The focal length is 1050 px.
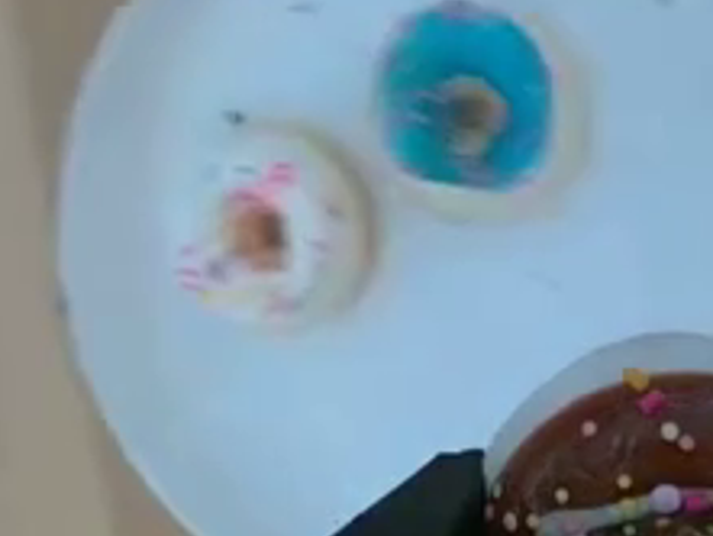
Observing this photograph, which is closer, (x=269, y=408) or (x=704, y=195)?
(x=704, y=195)

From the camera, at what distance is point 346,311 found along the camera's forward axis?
28.0 centimetres

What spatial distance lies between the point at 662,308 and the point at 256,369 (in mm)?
111

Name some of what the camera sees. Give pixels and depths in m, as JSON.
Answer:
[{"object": "small blue donut", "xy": [472, 98], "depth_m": 0.243}, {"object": "small white-pink donut", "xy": [272, 234], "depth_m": 0.269}]

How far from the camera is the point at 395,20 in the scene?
264 millimetres

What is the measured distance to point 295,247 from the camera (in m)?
0.26

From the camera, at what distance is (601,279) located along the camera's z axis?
0.842ft

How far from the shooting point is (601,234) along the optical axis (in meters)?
0.26

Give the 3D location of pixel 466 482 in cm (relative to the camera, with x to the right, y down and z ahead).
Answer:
(1.0, 1.9, 9.3)

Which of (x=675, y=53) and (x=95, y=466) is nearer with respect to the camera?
(x=675, y=53)

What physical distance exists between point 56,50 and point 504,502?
240 millimetres

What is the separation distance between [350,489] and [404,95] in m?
0.11

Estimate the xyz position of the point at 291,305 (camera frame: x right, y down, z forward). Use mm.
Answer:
(-15, 9, 262)

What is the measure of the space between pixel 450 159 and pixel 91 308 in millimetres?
103

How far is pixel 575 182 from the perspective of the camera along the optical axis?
255 mm

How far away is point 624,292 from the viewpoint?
0.837 ft

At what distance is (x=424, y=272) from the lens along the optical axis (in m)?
0.27

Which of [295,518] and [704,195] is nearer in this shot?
[704,195]
